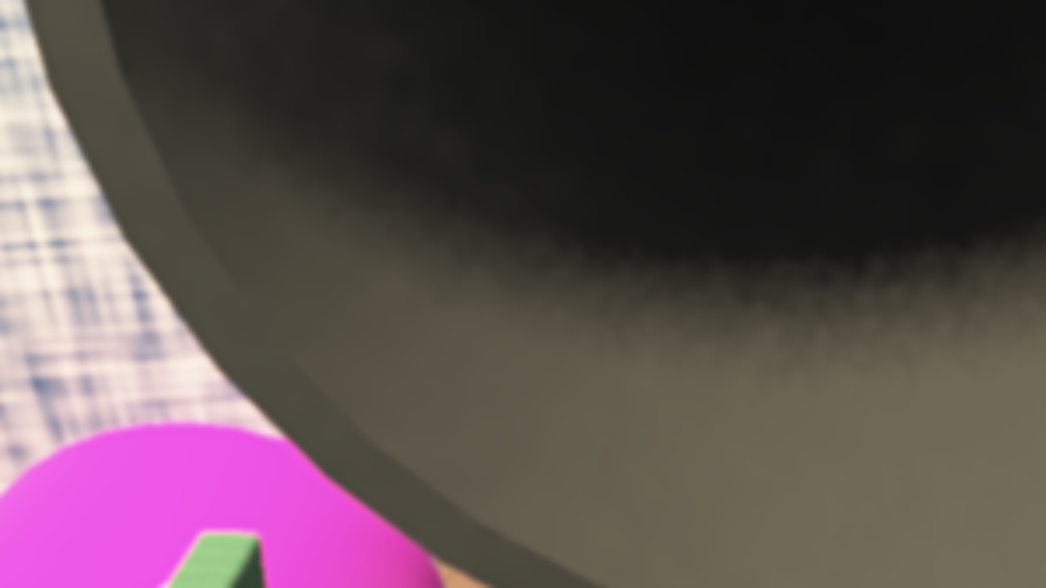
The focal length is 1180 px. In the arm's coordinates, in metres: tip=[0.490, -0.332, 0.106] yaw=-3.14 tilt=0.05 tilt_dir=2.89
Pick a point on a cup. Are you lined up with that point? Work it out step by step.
Cup: pixel (837, 19)
Where the gripper would land: (635, 329)
Gap right in the picture ≈ 0.024 m
Gap up in the picture ≈ 0.051 m
Picture right, in the arm's axes = (cos(yaw), sin(yaw)) = (cos(-3.14), sin(-3.14)) = (-1.000, -0.002)
Picture up, in the arm's axes = (-sin(yaw), cos(yaw)) = (0.002, -1.000)
Move = gap right * picture right + gap up * picture up = 0.024 * (-1.000, -0.002) + 0.051 * (0.002, -1.000) = (-0.024, -0.051) m
New position = tip + move = (0.490, -0.332) + (-0.024, -0.051) = (0.466, -0.383) m
Length of the move = sqrt((-0.024)^2 + (-0.051)^2) = 0.056 m
Lined up (within 0.02 m)? 0.056 >= 0.02, so no
